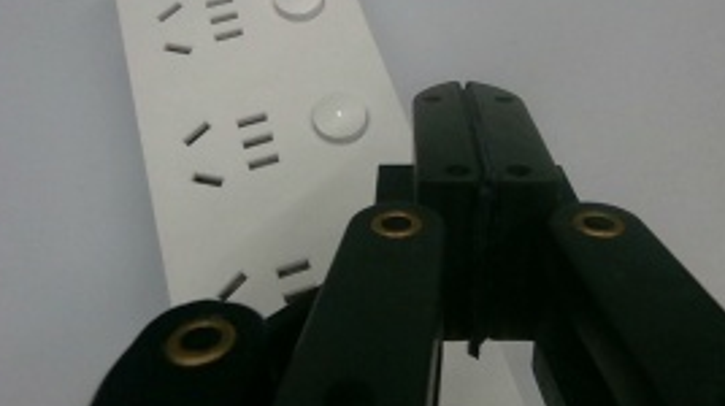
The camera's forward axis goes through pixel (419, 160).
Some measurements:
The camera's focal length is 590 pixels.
Operator: With axes x right, y down, z forward, give the vector in cm that goes from the camera to the white plastic power strip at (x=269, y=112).
Robot: (-4.0, -1.3, 15.5)
Operator: Taking the camera as the origin, where is the round white button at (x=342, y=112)? Express it as x, y, z in cm along x right, y down, z forward.
Robot: (-2.0, -1.3, 15.4)
